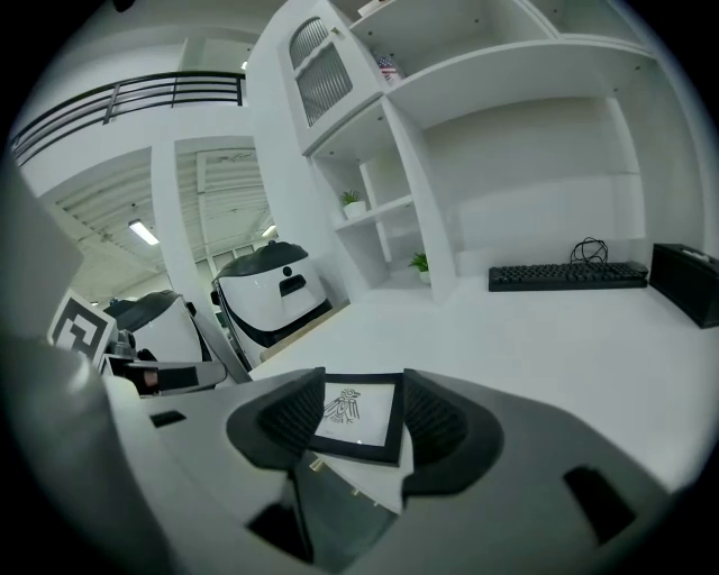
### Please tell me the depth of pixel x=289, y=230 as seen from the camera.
132.5 centimetres

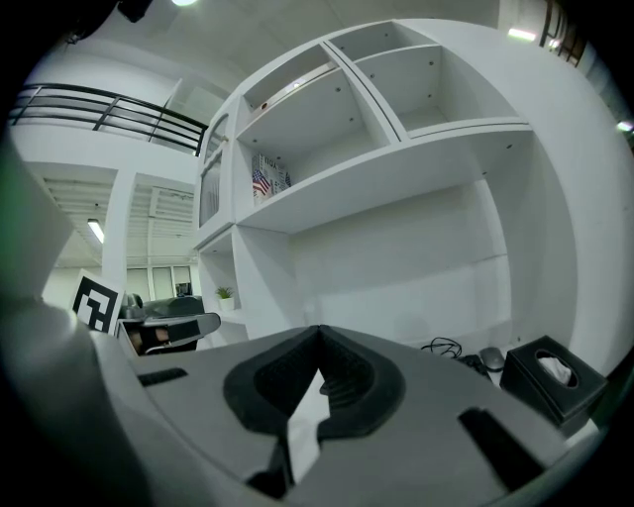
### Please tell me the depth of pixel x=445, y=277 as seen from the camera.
37.5 centimetres

